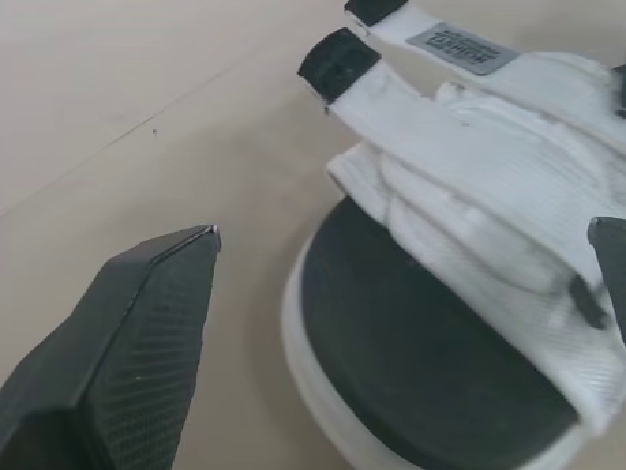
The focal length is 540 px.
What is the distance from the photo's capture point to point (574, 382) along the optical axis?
12.1cm

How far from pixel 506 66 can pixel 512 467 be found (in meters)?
0.120

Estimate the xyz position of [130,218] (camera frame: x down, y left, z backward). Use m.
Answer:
(-0.007, 0.071, -0.215)

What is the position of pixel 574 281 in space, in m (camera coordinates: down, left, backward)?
(0.012, -0.065, -0.127)

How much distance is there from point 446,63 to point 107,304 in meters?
0.143

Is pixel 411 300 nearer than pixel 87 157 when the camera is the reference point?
Yes

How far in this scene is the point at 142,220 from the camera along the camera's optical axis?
21.5cm

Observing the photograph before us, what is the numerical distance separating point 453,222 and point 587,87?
6.4 cm

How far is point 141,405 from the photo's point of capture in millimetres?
70

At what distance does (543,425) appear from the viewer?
12.5cm

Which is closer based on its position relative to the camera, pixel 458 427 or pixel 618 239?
pixel 618 239

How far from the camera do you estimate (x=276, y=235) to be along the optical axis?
20.6 cm

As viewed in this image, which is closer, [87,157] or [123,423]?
[123,423]

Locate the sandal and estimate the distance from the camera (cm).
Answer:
(469, 342), 13.6 cm

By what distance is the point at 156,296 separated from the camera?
0.074 meters

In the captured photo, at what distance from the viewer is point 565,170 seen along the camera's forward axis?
14.2 centimetres

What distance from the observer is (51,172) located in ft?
0.776
